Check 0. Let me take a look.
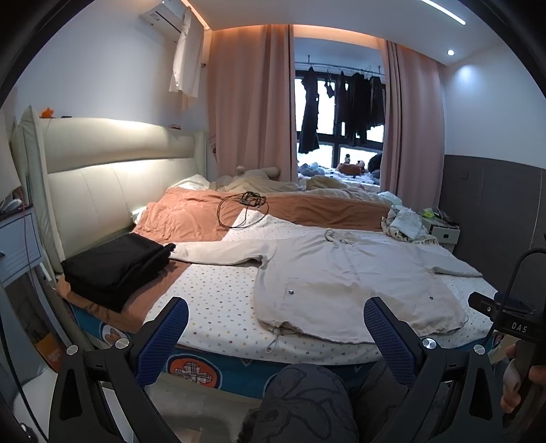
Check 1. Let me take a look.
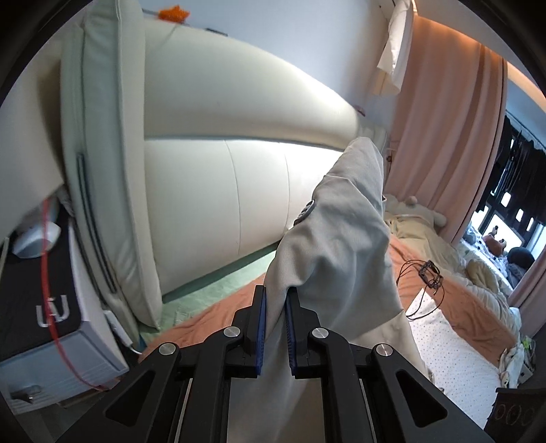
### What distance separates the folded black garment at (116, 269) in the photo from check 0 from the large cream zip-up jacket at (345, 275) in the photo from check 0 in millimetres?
710

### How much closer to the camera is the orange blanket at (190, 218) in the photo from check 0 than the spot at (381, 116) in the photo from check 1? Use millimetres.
264

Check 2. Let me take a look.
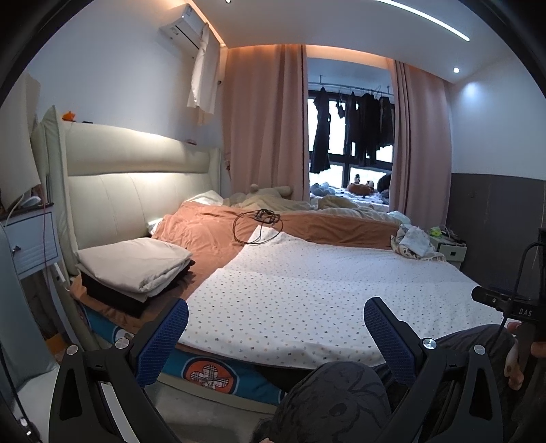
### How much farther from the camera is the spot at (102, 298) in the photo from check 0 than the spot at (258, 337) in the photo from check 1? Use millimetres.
329

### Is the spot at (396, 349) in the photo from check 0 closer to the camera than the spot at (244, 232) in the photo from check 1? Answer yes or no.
Yes

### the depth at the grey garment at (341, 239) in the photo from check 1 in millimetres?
119

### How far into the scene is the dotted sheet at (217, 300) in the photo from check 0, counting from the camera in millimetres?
526

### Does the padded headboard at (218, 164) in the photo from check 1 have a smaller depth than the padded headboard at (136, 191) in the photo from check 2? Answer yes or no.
Yes

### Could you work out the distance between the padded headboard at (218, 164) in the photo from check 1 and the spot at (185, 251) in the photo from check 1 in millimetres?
228

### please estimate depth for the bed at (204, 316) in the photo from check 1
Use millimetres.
421

